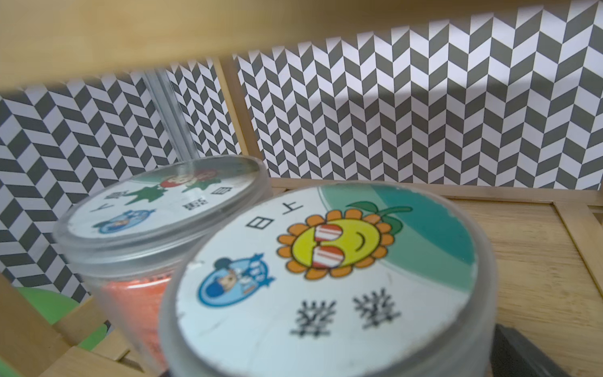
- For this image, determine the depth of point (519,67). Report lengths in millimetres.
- It's 287mm away.
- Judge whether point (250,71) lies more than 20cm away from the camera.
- yes
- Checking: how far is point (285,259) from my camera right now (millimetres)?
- It's 71mm away.
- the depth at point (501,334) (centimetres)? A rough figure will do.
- Around 8cm.
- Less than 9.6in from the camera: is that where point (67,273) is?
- no
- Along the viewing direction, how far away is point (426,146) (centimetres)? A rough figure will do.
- That's 39cm.
